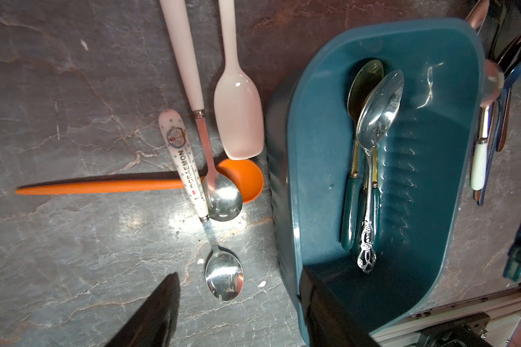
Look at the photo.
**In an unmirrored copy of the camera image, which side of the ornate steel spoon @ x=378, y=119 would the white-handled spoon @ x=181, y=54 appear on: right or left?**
left

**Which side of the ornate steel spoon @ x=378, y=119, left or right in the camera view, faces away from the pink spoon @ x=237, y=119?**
right

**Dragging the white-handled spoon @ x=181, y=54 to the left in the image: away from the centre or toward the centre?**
away from the centre

